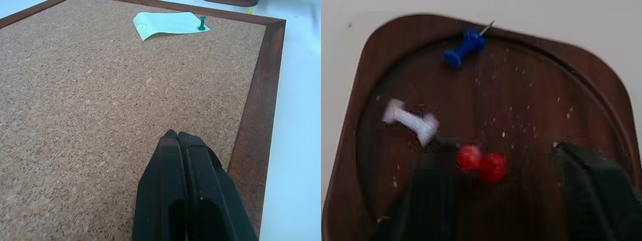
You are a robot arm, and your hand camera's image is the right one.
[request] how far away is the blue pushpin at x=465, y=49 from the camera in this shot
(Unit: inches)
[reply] 5.4 in
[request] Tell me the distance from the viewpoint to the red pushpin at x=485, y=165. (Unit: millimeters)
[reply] 117 mm
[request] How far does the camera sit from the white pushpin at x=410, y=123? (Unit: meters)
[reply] 0.117 m
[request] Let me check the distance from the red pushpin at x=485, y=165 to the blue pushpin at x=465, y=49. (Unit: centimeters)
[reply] 4.3 cm
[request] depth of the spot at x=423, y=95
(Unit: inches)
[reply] 4.9 in
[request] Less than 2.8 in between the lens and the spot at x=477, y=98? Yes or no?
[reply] No
